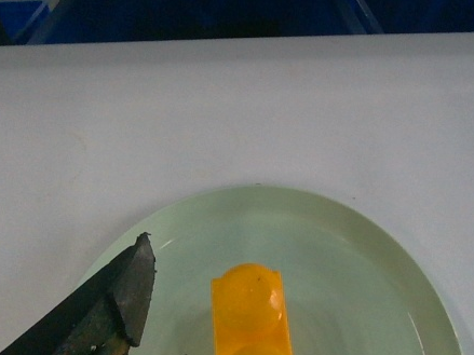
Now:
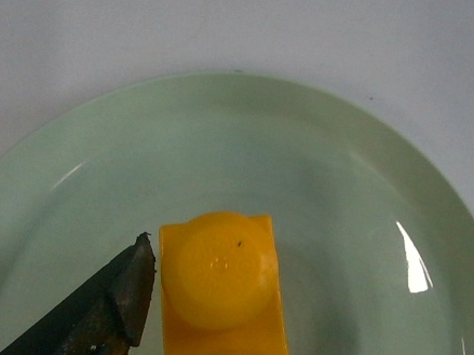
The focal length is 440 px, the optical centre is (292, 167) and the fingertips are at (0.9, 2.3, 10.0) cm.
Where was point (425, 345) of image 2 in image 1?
out of view
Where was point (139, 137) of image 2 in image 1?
[193, 232]
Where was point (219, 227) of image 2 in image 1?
[246, 270]
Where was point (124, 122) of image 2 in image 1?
[183, 222]
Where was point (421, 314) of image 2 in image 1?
[395, 347]
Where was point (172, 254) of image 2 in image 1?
[218, 292]
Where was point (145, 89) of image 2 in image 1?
[197, 199]
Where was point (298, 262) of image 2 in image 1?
[305, 314]
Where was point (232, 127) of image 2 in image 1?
[255, 224]
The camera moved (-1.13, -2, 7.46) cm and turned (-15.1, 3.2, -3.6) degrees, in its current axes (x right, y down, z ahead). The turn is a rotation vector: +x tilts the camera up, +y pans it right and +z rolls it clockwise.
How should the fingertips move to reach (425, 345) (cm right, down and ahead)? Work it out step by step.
Same point in image 1: out of view, so can't triangulate
Estimated depth ~ 14.7 cm
Right of the camera = (x - centre x) * depth / focal length = (425 - 292) * 14.7 / 440 = 4.4 cm
Down from the camera = (y - centre y) * depth / focal length = (345 - 167) * 14.7 / 440 = 5.9 cm
Offset = (right, down, depth) - fingertips = (4.4, 5.9, 14.7) - (0.9, 2.3, 10.0) = (3.5, 3.6, 4.7) cm
If I closed now, would that point be between the fingertips? no
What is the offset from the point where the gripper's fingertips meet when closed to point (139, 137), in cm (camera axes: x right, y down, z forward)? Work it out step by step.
Same point in image 1: (193, 232)
Lens distortion: small
With the camera's turn undone = (193, 232) rotated by (15.1, -3.2, 3.6) degrees = (167, 108)
Disparity in y = 108 - 137 = -29 px
Pixels from centre = 108 - 167 = -59 px
Depth = (focal length * move down - pixels from centre * move ahead) / disparity = (440 * (-2) - (-59) * 7.46) / (-29) = (-880 - (-440.14)) / (-29) = -439.86 / (-29) = 15.2 cm
Right of the camera = (x - centre x) * depth / focal length = (139 - 292) * 15.2 / 440 = -5.3 cm
Down from the camera = (y - centre y) * depth / focal length = (137 - 167) * 15.2 / 440 = -1.0 cm
Offset = (right, down, depth) - fingertips = (-5.3, -1.0, 15.2) - (0.9, 2.3, 10.0) = (-6.2, -3.3, 5.2) cm
If I closed now, would that point be between the fingertips? no
